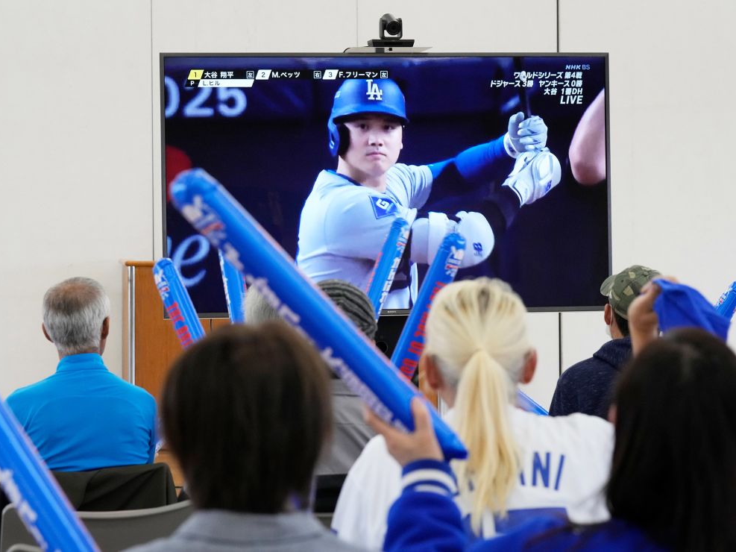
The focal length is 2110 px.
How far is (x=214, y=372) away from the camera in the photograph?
1817 millimetres

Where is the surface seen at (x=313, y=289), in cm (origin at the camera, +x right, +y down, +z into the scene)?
(-5, 1, 195)

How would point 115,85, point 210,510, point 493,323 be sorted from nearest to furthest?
point 210,510 < point 493,323 < point 115,85

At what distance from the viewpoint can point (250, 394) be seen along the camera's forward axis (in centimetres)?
179

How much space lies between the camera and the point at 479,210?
9150 millimetres

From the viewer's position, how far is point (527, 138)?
30.4 ft

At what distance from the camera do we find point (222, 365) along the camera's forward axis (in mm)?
1820

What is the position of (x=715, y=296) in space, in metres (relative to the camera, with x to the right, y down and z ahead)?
(2.27, 0.13, 13.78)

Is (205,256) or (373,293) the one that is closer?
(373,293)

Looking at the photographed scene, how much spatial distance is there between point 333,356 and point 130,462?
11.3 feet

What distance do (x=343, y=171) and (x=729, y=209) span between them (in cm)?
541

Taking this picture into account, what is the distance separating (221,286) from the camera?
29.0 feet

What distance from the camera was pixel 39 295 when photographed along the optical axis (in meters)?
12.8

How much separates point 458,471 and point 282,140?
6.29 meters

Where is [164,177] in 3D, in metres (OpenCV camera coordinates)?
(-0.83, -0.40, 8.55)

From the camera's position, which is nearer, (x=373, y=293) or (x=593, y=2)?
(x=373, y=293)

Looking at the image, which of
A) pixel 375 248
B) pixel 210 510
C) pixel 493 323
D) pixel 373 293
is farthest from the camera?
pixel 375 248

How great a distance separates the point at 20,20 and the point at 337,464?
29.1ft

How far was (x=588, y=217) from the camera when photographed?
9346mm

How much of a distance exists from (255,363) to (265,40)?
37.4 ft

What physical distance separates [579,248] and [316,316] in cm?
749

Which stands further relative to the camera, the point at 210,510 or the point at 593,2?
the point at 593,2

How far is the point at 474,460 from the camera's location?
9.18ft
